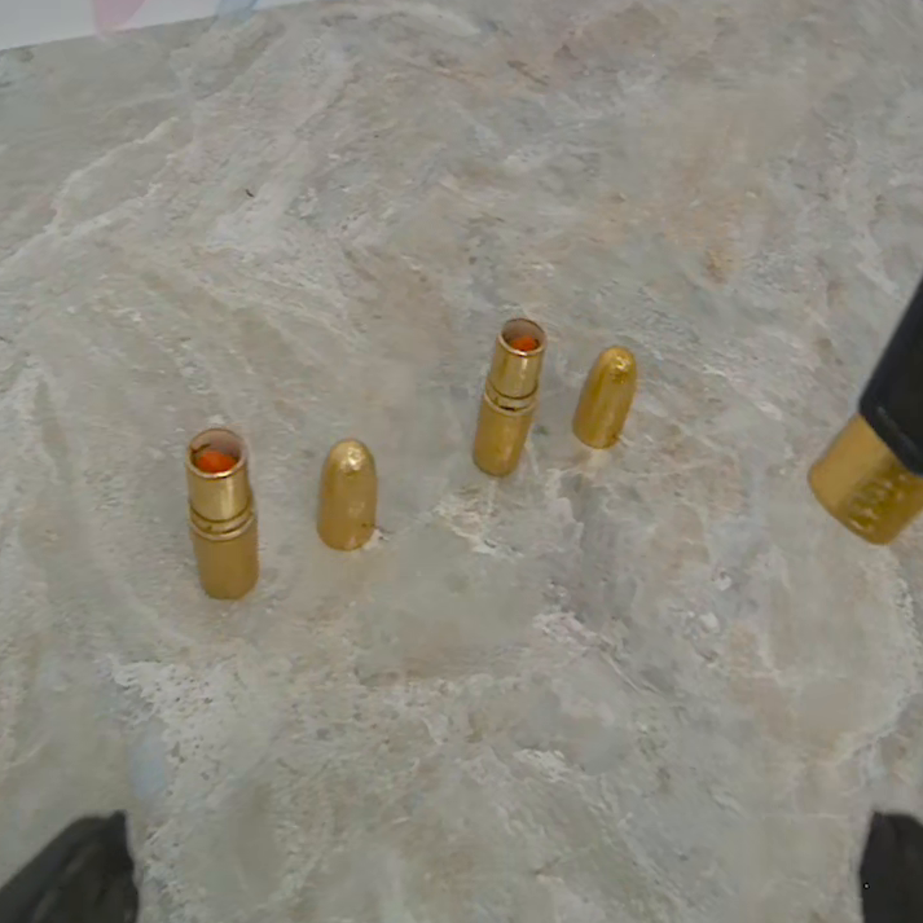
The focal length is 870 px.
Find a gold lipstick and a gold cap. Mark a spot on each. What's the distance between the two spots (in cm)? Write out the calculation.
Gold lipstick: at (219, 458), depth ≈ 23.9 cm
Gold cap: at (607, 394), depth ≈ 32.3 cm
Gap across the image ≈ 11.7 cm
Depth gap = 32.3 − 23.9 = 8.4 cm
Total distance = √(gap across the image² + depth gap²) = √(11.7² + 8.4²) = 14.4 cm
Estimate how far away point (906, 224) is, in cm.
47.2
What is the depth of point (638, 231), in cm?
43.3
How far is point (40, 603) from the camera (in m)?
0.263
